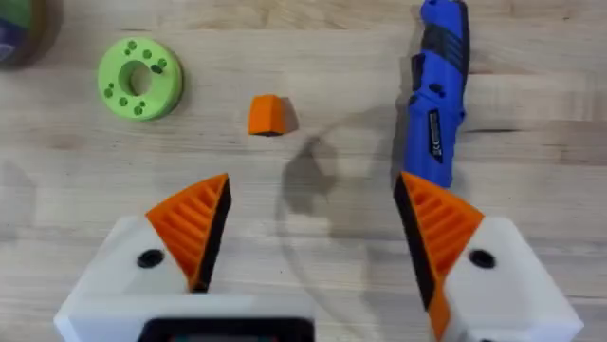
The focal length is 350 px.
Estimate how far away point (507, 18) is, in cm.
35.3
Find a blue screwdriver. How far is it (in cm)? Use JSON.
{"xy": [441, 85], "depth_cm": 32.6}
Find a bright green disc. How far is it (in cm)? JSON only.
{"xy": [139, 78], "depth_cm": 38.5}
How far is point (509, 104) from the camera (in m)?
0.358
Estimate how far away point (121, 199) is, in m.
0.400
